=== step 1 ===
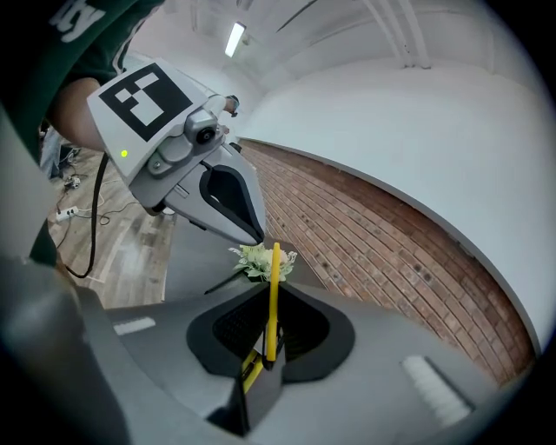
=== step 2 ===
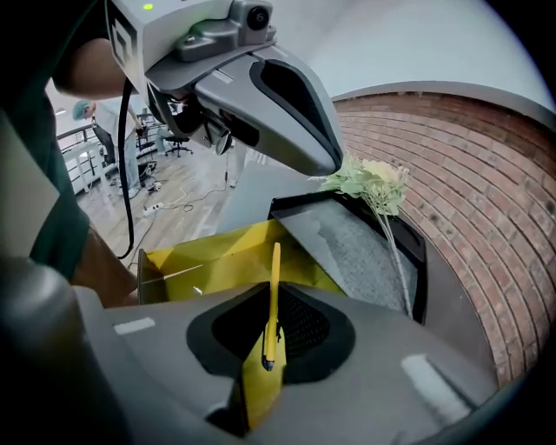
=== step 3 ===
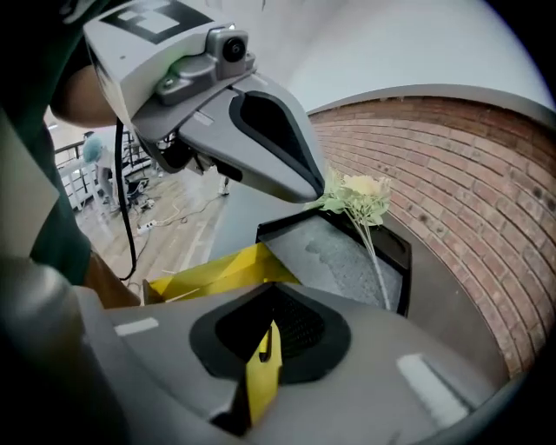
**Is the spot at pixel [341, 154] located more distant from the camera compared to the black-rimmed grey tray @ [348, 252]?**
Yes

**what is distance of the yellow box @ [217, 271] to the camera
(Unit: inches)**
6.3 in

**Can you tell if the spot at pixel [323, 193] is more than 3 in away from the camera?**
Yes

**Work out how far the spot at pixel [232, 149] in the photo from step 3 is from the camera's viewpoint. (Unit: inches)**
3.3 in

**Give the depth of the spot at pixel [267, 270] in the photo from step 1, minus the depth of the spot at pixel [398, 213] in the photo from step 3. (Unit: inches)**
-7.3 in

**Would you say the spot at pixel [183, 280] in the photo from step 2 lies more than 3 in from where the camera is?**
Yes

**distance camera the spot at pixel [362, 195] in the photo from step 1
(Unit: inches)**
30.4 in

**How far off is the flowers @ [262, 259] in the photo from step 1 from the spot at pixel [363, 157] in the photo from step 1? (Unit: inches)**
33.1 in

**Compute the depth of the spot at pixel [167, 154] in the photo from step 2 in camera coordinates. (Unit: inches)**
99.6 in

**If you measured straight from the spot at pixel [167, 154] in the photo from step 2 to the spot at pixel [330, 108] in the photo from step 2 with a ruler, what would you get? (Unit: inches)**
156.5 in

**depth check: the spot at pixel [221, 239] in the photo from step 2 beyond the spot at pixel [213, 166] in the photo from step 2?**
No

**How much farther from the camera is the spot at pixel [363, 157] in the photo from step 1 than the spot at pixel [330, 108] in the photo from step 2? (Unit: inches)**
24.4 in

